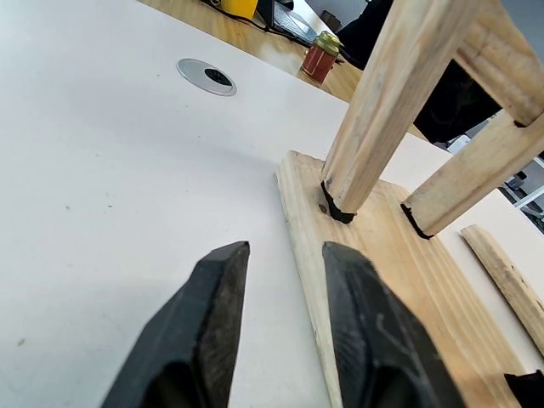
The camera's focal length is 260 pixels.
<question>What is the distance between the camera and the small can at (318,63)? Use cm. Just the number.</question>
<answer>46.9</answer>
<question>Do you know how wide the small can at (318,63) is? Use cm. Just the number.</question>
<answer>5.1</answer>
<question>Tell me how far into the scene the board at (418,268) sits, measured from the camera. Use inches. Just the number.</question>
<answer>7.0</answer>
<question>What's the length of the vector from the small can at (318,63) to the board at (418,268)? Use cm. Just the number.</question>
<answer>43.6</answer>
